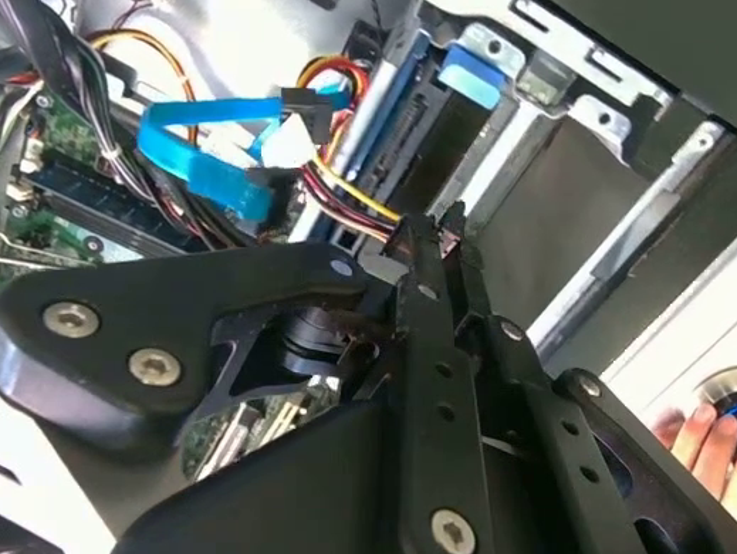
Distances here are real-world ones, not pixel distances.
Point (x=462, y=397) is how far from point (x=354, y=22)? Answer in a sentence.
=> Measured in 3D, the distance from point (x=354, y=22) to point (x=462, y=397) is 25.1 centimetres.
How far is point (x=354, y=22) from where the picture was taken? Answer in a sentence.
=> Looking through the camera, point (x=354, y=22) is about 28.8 centimetres away.
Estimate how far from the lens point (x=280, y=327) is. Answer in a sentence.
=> From the viewpoint of this photo, point (x=280, y=327) is 10.8 centimetres away.
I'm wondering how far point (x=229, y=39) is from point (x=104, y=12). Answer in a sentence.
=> The 3D distance between point (x=104, y=12) and point (x=229, y=39) comes to 6.2 centimetres.
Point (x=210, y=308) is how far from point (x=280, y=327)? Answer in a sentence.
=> Measured point to point, point (x=280, y=327) and point (x=210, y=308) are 2.4 centimetres apart.
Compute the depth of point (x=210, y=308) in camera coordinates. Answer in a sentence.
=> The picture puts point (x=210, y=308) at a depth of 8.5 centimetres.
